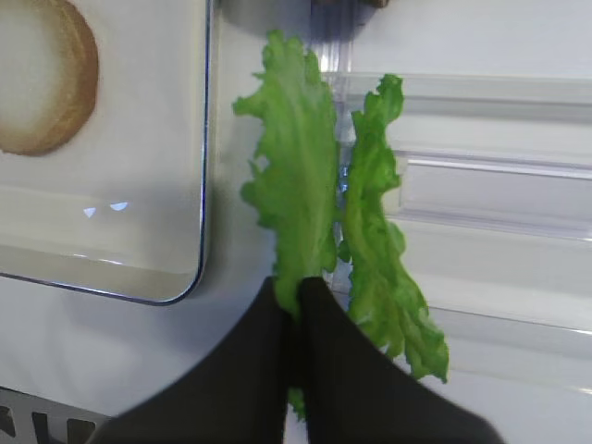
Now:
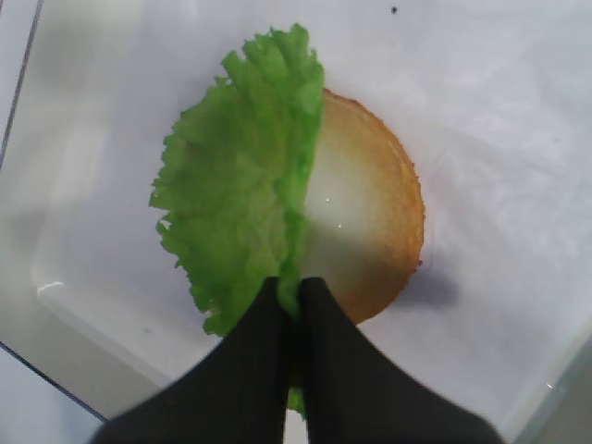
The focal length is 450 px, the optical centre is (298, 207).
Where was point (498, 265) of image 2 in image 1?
[144, 46]
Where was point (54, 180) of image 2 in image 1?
out of view
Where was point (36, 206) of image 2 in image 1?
out of view
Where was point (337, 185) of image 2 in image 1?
[27, 31]
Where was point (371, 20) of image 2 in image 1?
out of view
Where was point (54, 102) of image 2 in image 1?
out of view
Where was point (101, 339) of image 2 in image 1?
out of view
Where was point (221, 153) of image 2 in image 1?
out of view
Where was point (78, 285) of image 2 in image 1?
out of view
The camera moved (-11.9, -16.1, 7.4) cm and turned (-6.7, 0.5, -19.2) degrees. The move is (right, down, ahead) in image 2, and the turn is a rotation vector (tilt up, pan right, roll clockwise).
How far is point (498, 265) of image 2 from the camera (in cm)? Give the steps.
In image 1: (144, 46)
Lens distortion: small
Corrected for the turn = (144, 46) rotated by (6.7, -0.5, 19.2) degrees = (205, -62)
Disparity in y = -62 - 265 = -327 px
Pixels from centre = -62 - 207 = -269 px
Depth = (focal length * move down - pixels from centre * move ahead) / disparity = (450 * (-16.1) - (-269) * 7.4) / (-327) = (-7245 - (-1990.6)) / (-327) = -5254.4 / (-327) = 16.1 cm
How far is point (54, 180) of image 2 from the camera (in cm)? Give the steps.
In image 1: out of view, so can't triangulate
Depth by eye: about 21.7 cm
